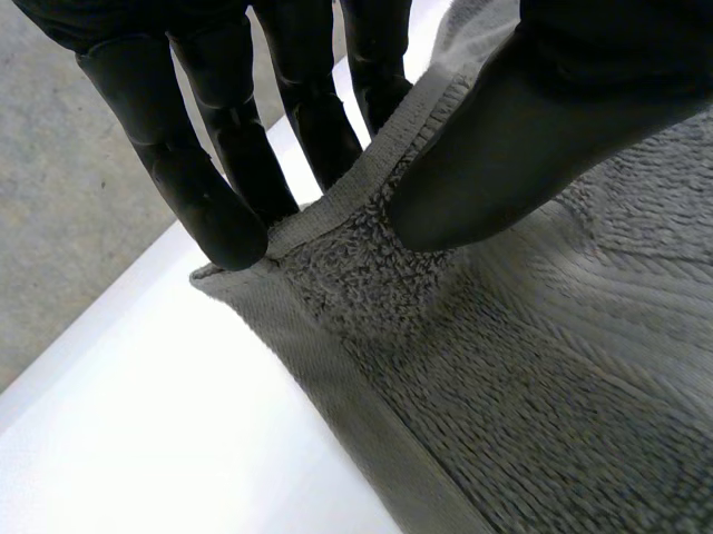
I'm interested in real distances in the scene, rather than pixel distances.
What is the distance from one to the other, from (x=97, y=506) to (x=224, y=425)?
112 mm

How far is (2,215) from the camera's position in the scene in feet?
1.765

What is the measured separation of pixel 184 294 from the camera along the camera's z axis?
420 mm

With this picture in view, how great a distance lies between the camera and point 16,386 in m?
0.558

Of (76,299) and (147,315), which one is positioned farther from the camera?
(76,299)

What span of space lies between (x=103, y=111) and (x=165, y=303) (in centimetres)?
30.9

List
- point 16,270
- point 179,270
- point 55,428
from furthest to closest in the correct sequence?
1. point 16,270
2. point 179,270
3. point 55,428

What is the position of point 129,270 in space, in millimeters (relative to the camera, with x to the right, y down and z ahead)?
(-316, 0, 603)

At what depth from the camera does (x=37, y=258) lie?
1.859 feet

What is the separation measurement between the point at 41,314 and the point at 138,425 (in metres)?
0.388

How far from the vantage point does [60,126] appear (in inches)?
21.54

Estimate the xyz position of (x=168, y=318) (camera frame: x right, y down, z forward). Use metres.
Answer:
(-0.175, 0.045, 0.403)

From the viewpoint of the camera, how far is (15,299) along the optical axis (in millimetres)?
565

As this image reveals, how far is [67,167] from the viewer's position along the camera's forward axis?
56.1 cm

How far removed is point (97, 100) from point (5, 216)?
18.5 centimetres

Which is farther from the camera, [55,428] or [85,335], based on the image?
[85,335]

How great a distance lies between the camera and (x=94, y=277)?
0.606 meters

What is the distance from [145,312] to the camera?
45.1cm

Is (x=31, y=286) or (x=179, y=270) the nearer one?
(x=179, y=270)

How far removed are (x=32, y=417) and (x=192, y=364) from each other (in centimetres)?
26.1

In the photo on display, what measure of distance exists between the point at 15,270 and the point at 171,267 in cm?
23.4

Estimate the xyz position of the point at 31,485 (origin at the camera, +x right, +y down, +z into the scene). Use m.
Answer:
(-0.266, 0.176, 0.354)

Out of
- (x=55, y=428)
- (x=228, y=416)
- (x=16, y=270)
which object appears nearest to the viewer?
(x=228, y=416)
